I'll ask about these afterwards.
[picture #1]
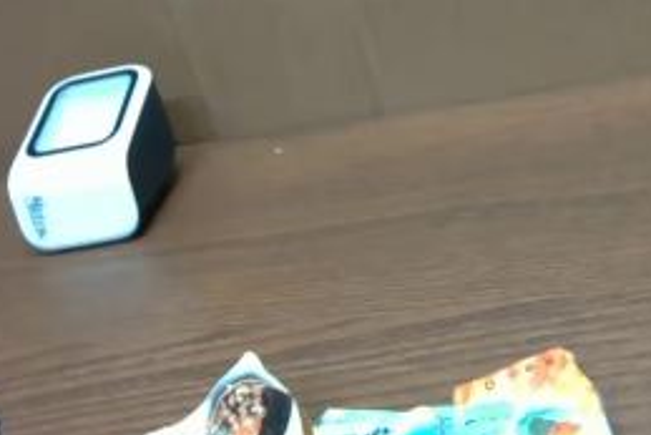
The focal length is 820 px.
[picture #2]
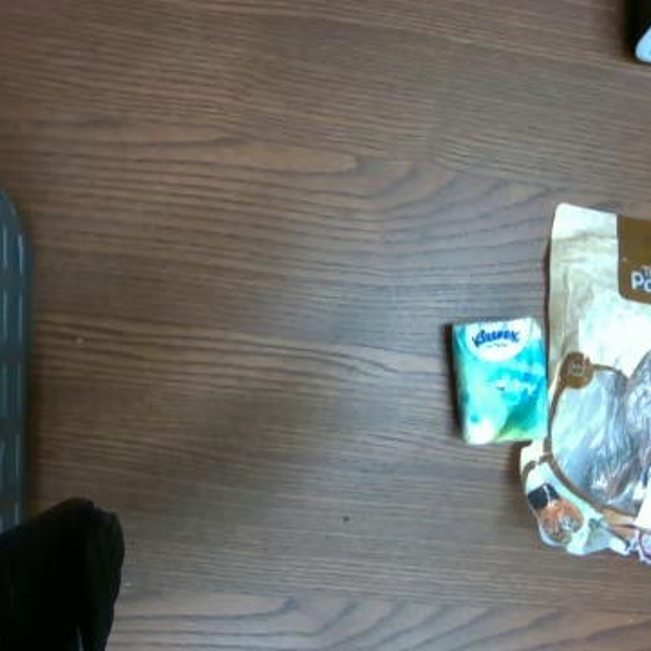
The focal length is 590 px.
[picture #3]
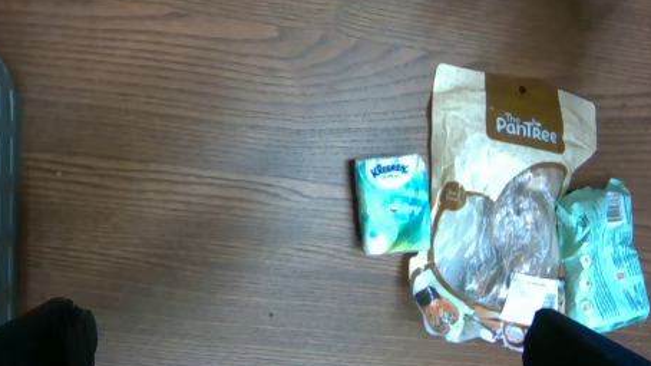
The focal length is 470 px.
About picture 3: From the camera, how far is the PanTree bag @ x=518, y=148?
Roughly 0.376 m
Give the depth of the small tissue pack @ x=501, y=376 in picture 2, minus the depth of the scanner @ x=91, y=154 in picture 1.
-0.194 m
